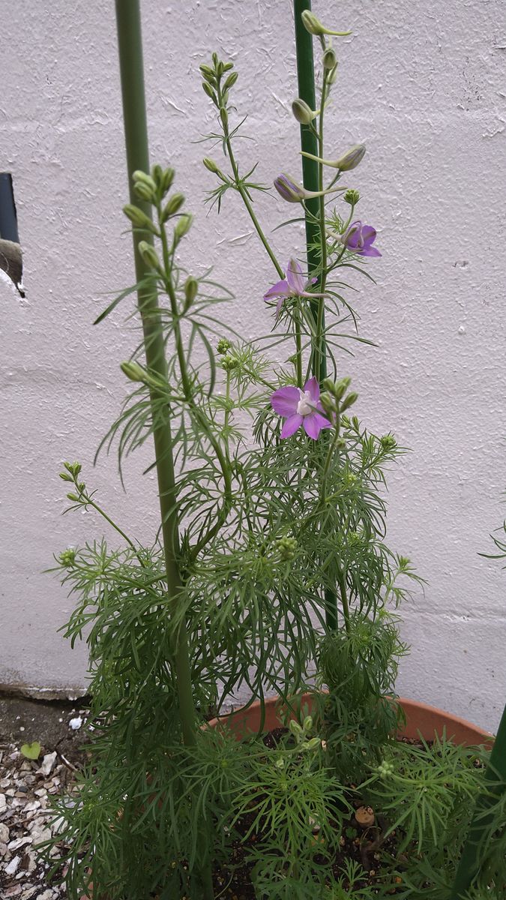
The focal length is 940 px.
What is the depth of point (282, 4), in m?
0.610
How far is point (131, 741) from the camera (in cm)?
47.5
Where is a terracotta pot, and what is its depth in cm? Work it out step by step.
Location: (411, 729)
Opposite edges: (211, 721), (489, 734)
Size in pixels = √((489 - 211)² + (734 - 721)²) = 278 px
Physical size ≈ 19.5 cm
Distance from the camera = focal length · physical size / size in pixels = 940 · 19.5 / 278 = 65.9 cm
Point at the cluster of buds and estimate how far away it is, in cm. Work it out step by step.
Location: (218, 85)
Opposite edges: (215, 53), (225, 129)
Size in pixels = √((225 - 215)² + (129 - 53)²) = 77 px
Physical size ≈ 3.6 cm
Distance from the camera = focal length · physical size / size in pixels = 940 · 3.6 / 77 = 43.9 cm
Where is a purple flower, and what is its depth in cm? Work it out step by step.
Location: (300, 409)
Opposite edges: (285, 388), (318, 435)
Size in pixels = √((318 - 285)² + (435 - 388)²) = 57 px
Physical size ≈ 2.7 cm
Distance from the camera = focal length · physical size / size in pixels = 940 · 2.7 / 57 = 44.5 cm
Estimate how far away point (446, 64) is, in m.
0.608
